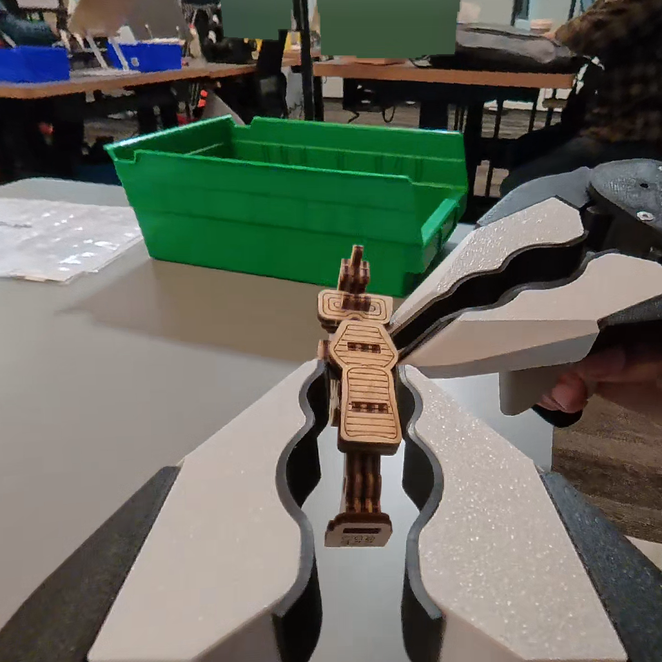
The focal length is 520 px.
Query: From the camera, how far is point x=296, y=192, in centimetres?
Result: approx. 45.1 centimetres
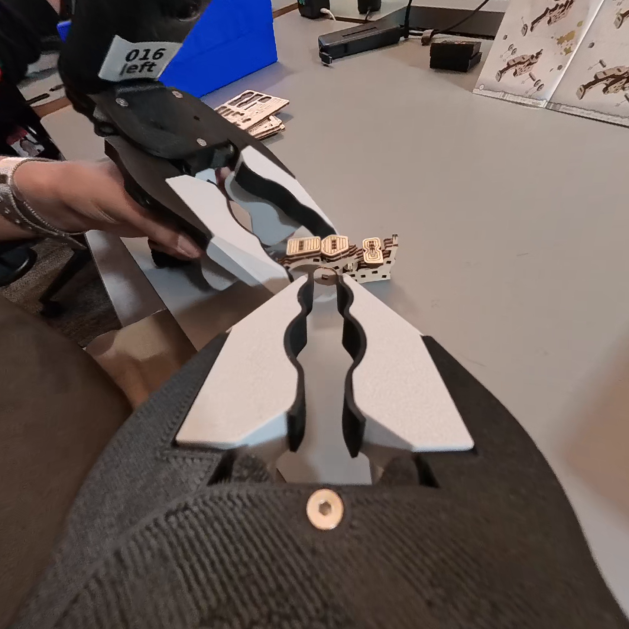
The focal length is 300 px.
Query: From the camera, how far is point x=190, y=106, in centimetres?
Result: approx. 19.2 centimetres
